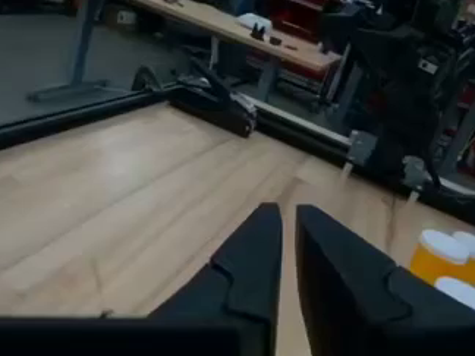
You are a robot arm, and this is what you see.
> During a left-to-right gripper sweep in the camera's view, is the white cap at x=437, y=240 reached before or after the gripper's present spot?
after
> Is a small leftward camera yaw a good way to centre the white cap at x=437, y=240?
no
